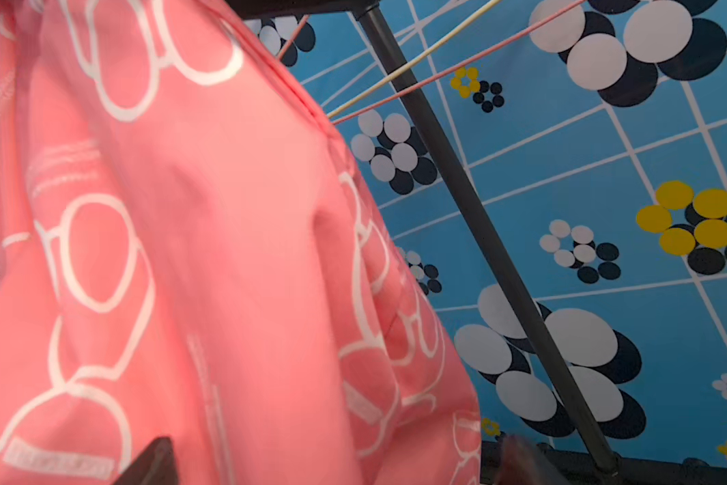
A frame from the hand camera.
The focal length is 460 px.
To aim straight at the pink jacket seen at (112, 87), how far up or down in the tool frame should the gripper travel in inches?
Up 2.5in.
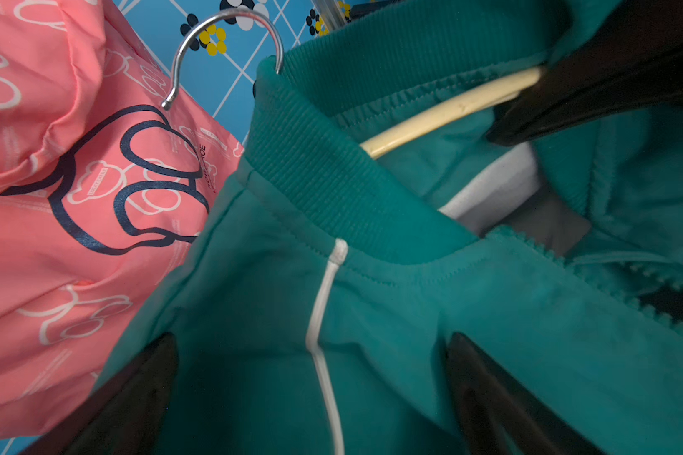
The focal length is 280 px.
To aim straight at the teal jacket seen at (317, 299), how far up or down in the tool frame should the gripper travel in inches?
Up 0.7in.
